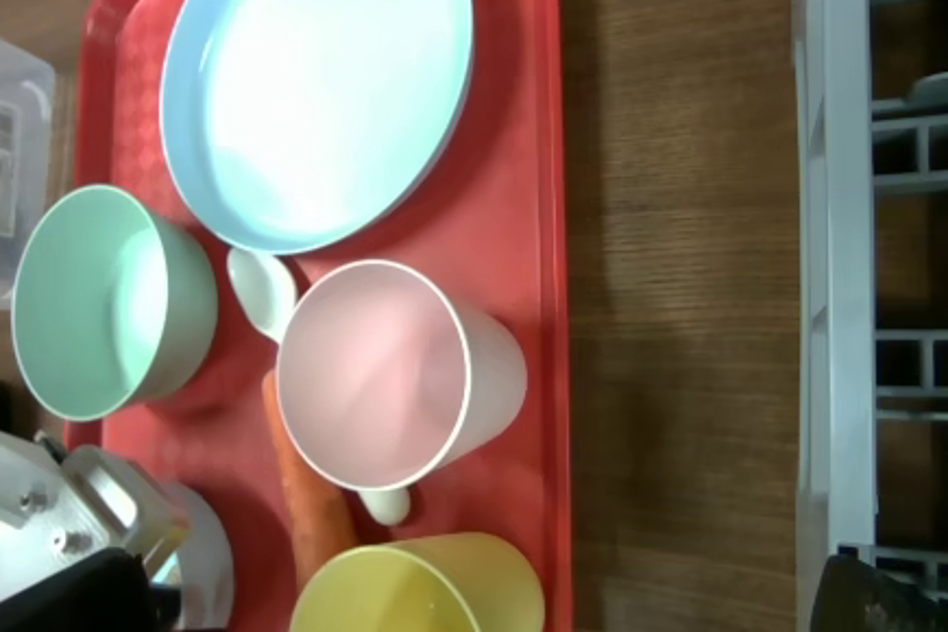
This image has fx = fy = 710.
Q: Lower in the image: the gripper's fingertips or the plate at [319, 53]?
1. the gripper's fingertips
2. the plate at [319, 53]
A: 1. the gripper's fingertips
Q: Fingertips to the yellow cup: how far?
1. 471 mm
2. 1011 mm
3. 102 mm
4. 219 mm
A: 4. 219 mm
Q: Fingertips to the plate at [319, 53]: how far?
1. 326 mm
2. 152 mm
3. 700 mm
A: 1. 326 mm
